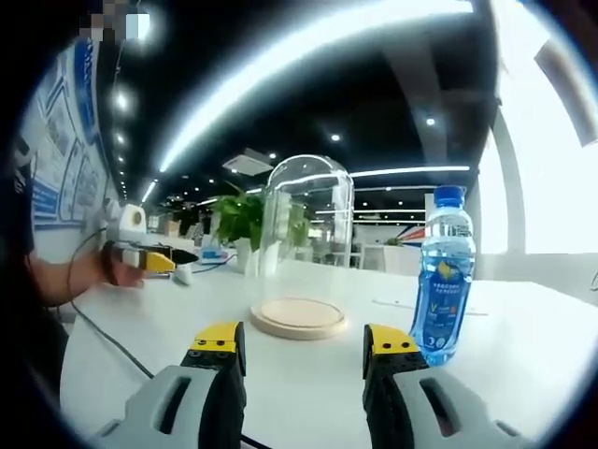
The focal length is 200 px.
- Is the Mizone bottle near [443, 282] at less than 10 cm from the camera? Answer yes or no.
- No
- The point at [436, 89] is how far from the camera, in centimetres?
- Maybe 160.4 cm.
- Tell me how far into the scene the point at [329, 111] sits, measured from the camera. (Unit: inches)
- 99.5 in from the camera.
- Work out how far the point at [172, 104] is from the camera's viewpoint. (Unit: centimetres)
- Estimated at 204.6 cm.
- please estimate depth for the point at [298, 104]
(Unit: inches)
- Close to 95.2 in.
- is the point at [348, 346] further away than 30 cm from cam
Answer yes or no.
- No
